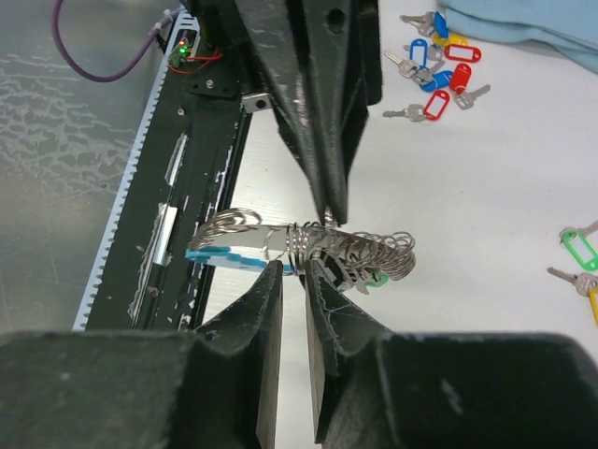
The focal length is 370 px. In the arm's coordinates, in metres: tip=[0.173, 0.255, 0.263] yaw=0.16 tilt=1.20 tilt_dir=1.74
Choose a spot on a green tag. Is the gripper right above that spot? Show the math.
Green tag: pixel (580, 248)
Going straight down, the gripper lands at: (302, 314)
Error right in the image ≈ 0.310 m
Error up in the image ≈ 0.069 m
Image right, in the arm's axes = (cos(yaw), sin(yaw)) = (cos(0.16), sin(0.16)) = (0.987, 0.159)
Image up, in the arm's axes = (-sin(yaw), cos(yaw)) = (-0.159, 0.987)
Move = error right × image right + error up × image up = 0.310 × (0.987, 0.159) + 0.069 × (-0.159, 0.987) = (0.295, 0.117) m
Target = tip + move = (0.173, 0.255) + (0.295, 0.117) = (0.468, 0.372) m
Length of the move = √(0.295² + 0.117²) = 0.317 m
Lined up (within 0.02 m)? 0.317 ≥ 0.02, so no
